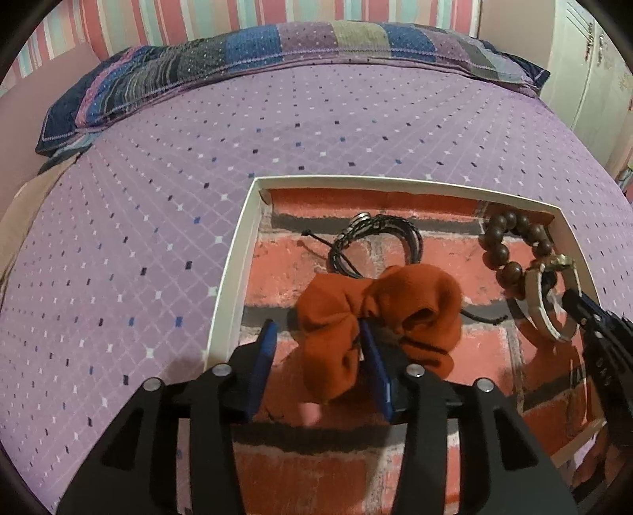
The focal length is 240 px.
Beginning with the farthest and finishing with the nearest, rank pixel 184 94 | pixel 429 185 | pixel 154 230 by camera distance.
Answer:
1. pixel 184 94
2. pixel 154 230
3. pixel 429 185

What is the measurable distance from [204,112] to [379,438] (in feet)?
1.800

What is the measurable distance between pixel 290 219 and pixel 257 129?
7.53 inches

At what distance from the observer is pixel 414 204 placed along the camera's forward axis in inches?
7.78

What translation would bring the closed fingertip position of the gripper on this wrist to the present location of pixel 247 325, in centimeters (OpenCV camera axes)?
(-4.7, 0.9, 2.6)

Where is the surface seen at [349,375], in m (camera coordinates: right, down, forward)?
(0.015, 0.054, 0.104)

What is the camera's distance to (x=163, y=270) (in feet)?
0.615

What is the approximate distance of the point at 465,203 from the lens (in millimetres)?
190

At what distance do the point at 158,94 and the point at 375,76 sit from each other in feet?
2.111

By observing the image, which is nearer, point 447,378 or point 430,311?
point 430,311

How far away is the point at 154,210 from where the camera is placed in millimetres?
234

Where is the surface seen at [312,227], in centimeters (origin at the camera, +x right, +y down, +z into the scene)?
(-0.4, -2.6, 19.8)

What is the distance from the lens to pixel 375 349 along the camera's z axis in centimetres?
9.1

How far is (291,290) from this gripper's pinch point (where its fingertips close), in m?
0.045

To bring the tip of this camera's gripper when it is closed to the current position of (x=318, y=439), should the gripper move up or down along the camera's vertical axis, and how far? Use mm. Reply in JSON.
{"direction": "down", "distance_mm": 72}

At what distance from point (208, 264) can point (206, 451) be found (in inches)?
6.46

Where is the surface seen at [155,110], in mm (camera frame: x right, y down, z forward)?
(-453, -419, 475)

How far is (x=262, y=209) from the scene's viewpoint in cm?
20.1

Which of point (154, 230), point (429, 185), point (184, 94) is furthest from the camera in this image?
point (184, 94)

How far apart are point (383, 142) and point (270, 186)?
0.166 m

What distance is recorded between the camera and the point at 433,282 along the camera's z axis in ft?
0.336

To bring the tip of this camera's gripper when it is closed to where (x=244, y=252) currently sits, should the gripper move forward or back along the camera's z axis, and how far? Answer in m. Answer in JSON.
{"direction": "forward", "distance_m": 0.038}

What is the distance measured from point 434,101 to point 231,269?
18.96 inches

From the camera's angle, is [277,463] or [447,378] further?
[447,378]

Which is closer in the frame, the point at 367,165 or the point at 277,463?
the point at 277,463

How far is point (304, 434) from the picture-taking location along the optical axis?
0.388ft

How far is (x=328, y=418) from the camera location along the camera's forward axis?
0.123m
